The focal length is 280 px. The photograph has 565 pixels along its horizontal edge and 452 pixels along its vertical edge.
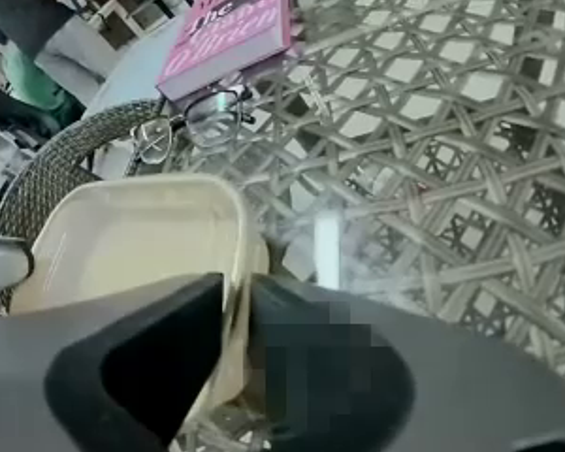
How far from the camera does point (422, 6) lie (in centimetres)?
18.8

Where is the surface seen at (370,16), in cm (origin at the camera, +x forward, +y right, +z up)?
(21.5, 9.0, 18.7)

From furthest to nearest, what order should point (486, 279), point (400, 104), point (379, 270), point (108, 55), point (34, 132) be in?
point (34, 132) > point (108, 55) > point (400, 104) > point (379, 270) > point (486, 279)

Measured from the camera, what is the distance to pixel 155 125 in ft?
0.837

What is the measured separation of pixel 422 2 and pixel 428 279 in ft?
0.741

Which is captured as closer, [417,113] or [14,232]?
[417,113]

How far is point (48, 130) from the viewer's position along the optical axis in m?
1.307

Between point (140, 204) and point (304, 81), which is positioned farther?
point (304, 81)

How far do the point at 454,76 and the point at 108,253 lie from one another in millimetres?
248

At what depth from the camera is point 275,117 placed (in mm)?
215

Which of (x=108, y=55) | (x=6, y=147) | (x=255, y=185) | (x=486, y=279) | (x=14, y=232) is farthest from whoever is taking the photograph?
(x=6, y=147)

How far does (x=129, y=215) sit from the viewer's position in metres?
0.162

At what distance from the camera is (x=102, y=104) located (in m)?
1.023

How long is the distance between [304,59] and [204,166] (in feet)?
0.442

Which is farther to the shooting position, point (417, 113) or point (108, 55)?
point (108, 55)

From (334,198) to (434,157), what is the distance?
60 millimetres

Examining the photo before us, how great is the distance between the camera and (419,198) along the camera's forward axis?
14.5cm

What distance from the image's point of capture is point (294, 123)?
0.204m

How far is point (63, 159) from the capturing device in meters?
0.509

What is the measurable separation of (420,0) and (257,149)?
20.0 centimetres

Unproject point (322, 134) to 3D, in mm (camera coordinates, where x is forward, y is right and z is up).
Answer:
(189, 29, 61)

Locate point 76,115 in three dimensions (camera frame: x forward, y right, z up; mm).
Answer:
(1431, -1323, 639)

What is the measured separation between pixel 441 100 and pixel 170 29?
1.408 meters
